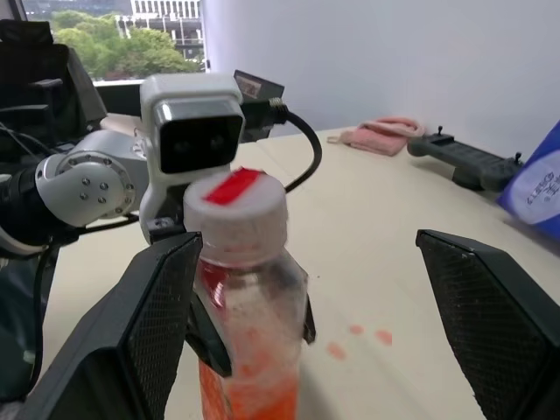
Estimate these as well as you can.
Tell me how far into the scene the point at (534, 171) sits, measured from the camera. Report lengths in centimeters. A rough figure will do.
Approximately 49 centimeters.
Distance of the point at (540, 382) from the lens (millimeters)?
The depth is 61 millimeters.
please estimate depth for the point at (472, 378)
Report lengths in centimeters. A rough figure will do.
It's about 8 centimeters away.
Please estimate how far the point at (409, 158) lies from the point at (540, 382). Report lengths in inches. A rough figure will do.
Best guess: 30 inches.
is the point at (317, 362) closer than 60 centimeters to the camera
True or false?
true
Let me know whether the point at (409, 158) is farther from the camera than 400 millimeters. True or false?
true
